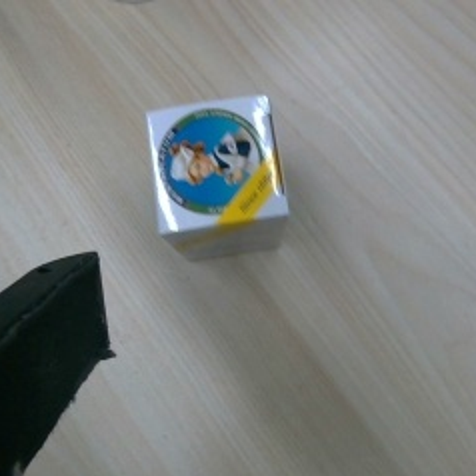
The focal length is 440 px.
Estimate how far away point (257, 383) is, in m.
0.195
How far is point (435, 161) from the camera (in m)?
0.220
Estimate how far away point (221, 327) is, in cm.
19.9
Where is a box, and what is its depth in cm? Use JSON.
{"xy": [223, 211], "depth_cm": 14.6}
